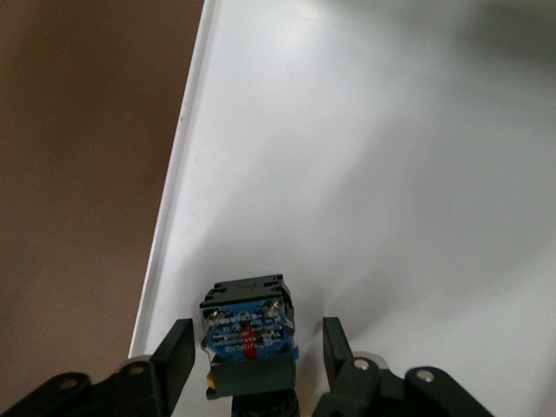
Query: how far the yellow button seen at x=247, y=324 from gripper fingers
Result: roughly 3.2 cm
